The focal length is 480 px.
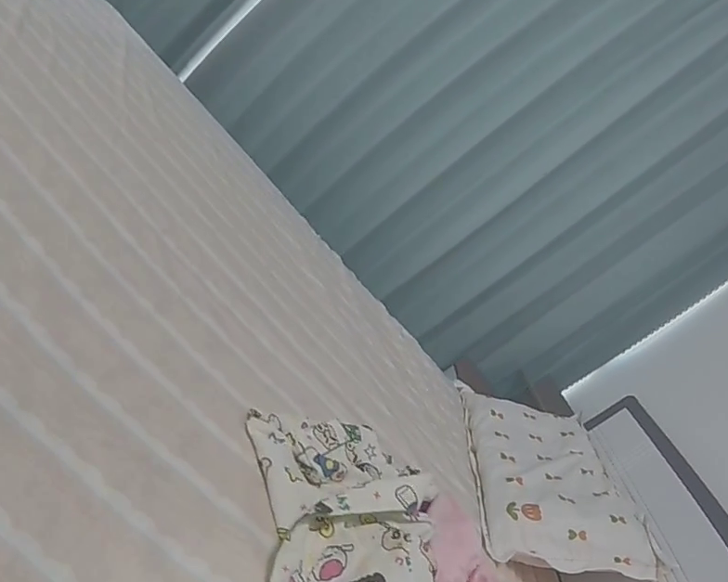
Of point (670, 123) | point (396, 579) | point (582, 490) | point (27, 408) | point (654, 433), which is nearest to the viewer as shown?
point (27, 408)

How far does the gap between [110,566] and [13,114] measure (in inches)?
22.78

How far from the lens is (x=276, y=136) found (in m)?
1.656

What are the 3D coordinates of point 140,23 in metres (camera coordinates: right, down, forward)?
(-0.772, -0.975, 1.560)

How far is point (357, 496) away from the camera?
464 millimetres

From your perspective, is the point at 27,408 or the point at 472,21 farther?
the point at 472,21

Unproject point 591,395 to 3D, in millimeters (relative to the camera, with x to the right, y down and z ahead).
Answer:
(824, 352, 1603)

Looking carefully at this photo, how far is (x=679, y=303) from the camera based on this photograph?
1.647m

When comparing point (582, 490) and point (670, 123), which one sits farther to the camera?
point (670, 123)

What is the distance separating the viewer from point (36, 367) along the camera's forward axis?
0.345 meters

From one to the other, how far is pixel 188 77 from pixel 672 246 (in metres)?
1.817

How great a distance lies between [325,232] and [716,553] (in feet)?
4.897

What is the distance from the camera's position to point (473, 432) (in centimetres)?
123.6

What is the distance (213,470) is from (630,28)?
179.2 centimetres

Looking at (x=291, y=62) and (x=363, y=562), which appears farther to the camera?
(x=291, y=62)

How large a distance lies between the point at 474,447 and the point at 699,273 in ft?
3.872

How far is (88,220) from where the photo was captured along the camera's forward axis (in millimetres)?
540

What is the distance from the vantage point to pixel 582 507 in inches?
37.18

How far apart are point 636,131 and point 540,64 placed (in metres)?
0.393

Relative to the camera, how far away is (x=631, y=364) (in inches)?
62.90

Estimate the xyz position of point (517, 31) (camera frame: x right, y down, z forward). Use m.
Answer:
(0.488, -0.864, 1.487)

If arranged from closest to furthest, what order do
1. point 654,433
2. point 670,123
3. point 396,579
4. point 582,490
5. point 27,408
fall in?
1. point 27,408
2. point 396,579
3. point 582,490
4. point 654,433
5. point 670,123

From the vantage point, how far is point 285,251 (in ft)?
3.461
